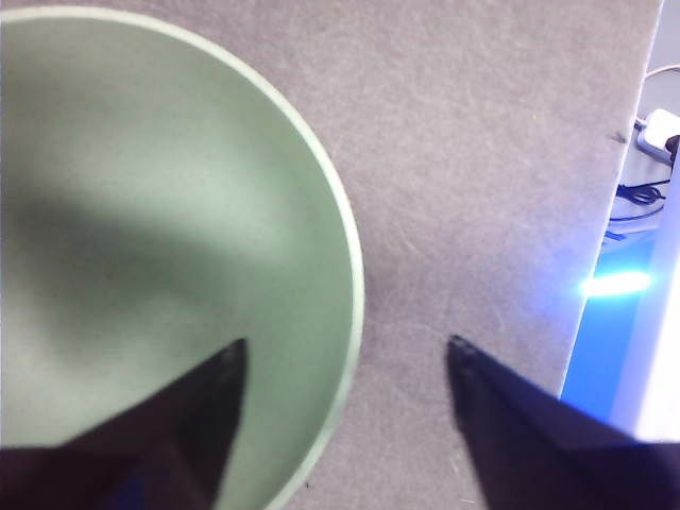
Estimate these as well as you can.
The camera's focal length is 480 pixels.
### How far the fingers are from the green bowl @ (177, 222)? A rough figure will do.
about 12 centimetres

